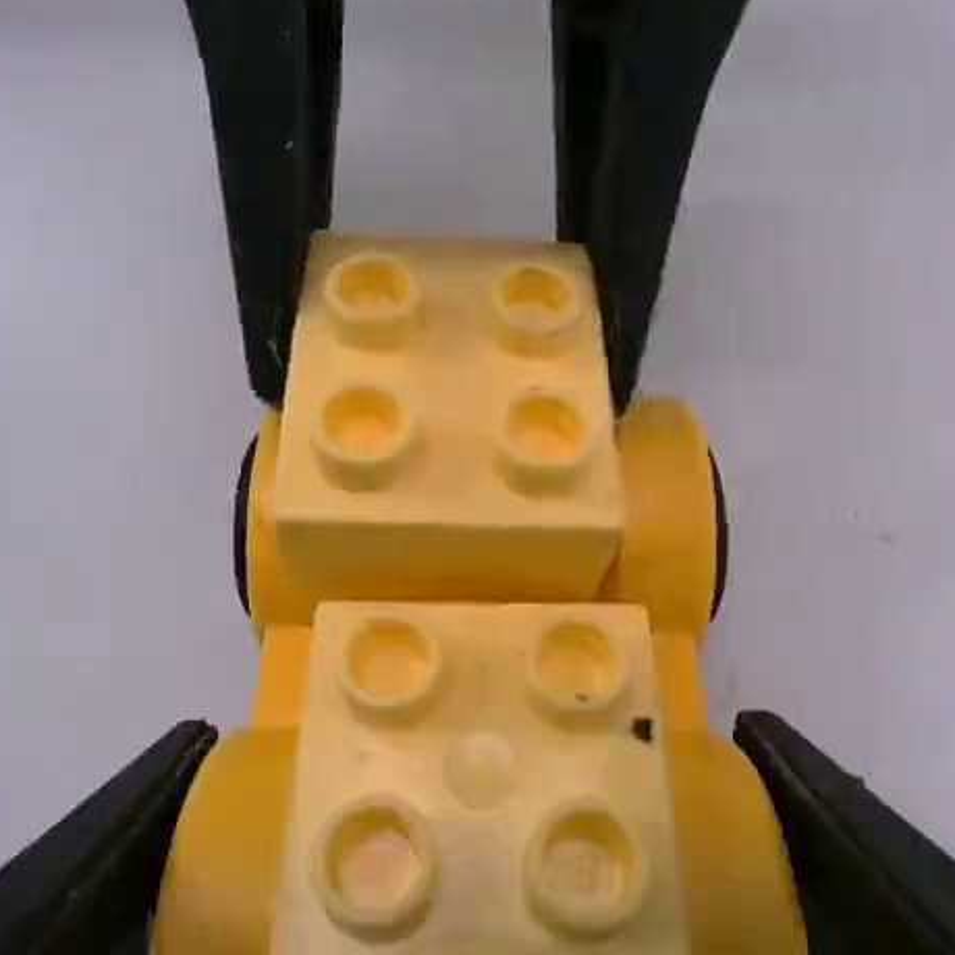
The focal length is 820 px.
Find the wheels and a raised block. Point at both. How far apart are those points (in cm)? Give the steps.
Wheels: pixel (227, 852), depth: about 6.9 cm
Raised block: pixel (443, 395), depth: about 8.2 cm
Gap across the image: about 4.4 cm
Depth gap = 8.2 - 6.9 = 1.3 cm
Distance = sqrt(gap across the image^2 + depth gap^2) = sqrt(4.4^2 + 1.3^2) = 4.6 cm
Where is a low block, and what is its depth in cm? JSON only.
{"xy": [478, 769], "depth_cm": 6.7}
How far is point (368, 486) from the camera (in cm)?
7.6
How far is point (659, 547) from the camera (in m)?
0.095
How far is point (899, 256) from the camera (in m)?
0.171
